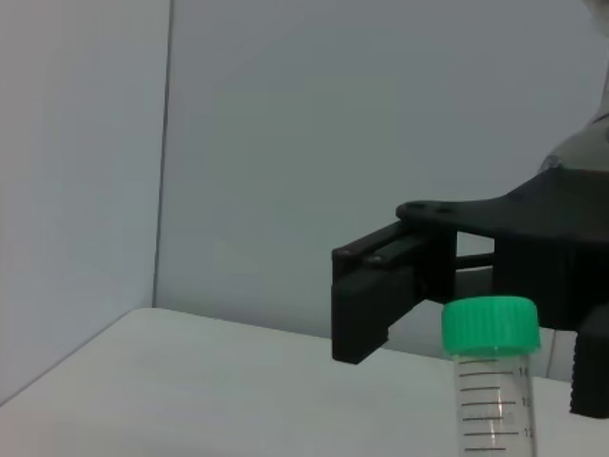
Point (x=174, y=394) — depth?
About 67.1 centimetres

depth from camera for point (x=366, y=427)
About 65.7 centimetres

Am I right that point (x=605, y=434) is closer to the camera than point (x=283, y=337), or not?
Yep

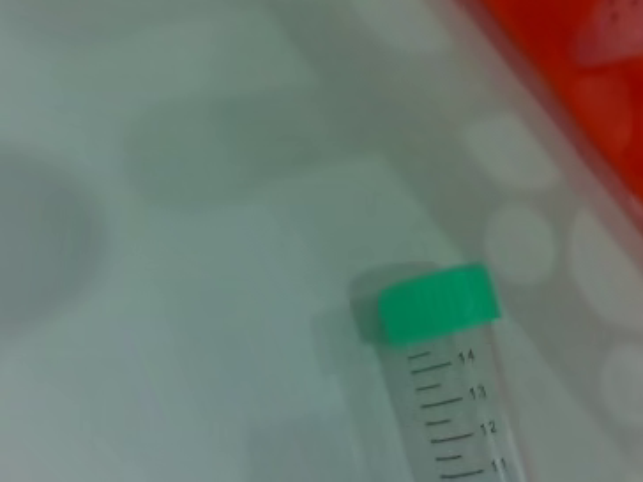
Point (x=128, y=396) — depth?
About 17.3 centimetres

depth from camera for point (x=393, y=57)
About 20.6 centimetres

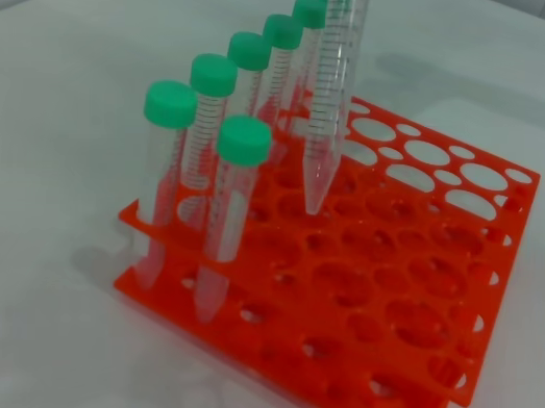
Point (x=45, y=84) — depth?
About 44.7 centimetres

depth from camera for point (x=115, y=239)
About 34.3 centimetres

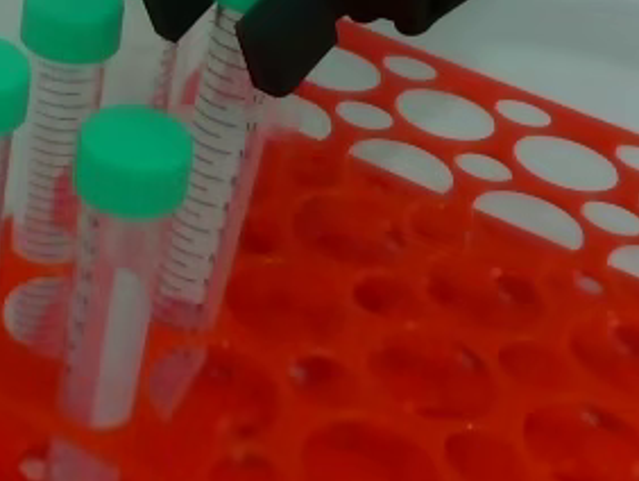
Point (x=198, y=461) — depth?
About 26.3 centimetres

depth from camera for point (x=191, y=264)
About 30.0 centimetres

